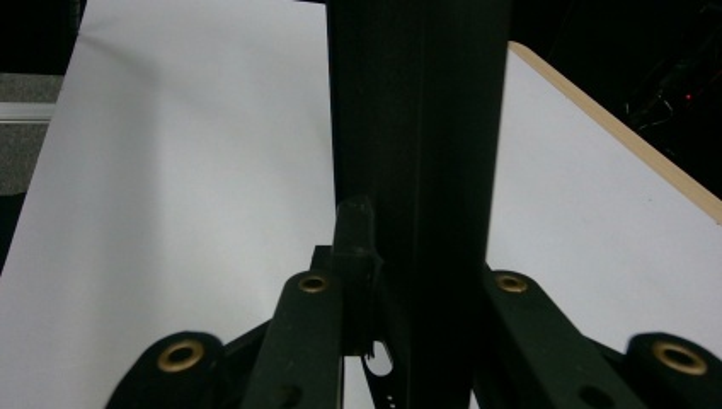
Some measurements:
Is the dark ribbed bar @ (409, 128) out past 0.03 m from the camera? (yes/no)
yes
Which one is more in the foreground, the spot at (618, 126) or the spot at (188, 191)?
Pretty sure it's the spot at (188, 191).
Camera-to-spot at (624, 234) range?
0.284 m or so.
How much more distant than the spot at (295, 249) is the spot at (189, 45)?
Roughly 0.128 m farther from the camera.
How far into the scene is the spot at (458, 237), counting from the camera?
The spot at (458, 237) sits about 0.060 m away.
